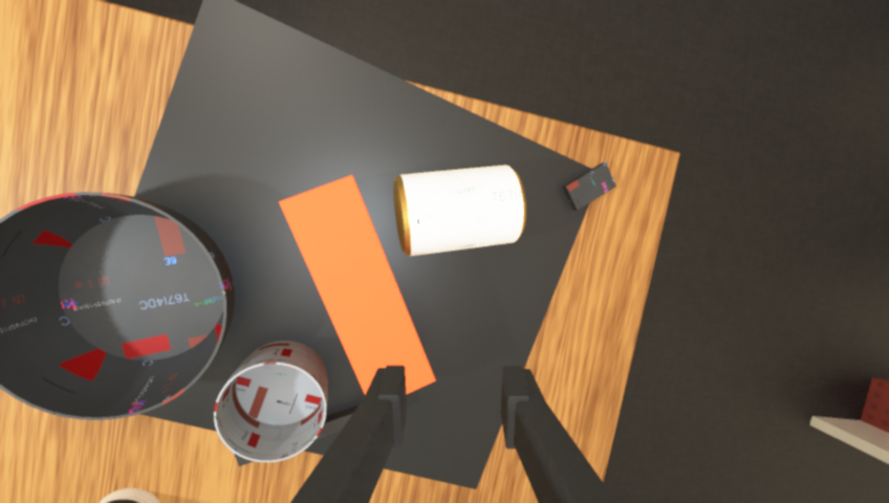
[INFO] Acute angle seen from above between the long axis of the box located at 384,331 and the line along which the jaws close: 70°
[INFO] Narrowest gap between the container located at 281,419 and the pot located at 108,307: 2.0 cm
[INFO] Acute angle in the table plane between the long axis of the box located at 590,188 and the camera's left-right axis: 30°
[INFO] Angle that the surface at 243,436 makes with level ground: 89°
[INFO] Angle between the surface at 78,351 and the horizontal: 66°
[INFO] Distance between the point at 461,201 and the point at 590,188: 17.2 cm
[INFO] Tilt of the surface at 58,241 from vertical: 24°
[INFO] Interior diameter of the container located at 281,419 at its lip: 8.6 cm
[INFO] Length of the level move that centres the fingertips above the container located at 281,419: 15.2 cm
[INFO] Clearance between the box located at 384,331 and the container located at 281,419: 3.3 cm
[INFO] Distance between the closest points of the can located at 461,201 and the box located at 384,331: 1.7 cm
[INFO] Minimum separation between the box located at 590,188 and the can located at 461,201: 7.2 cm
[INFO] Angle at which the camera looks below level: 76°
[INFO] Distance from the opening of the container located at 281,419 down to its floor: 5.5 cm
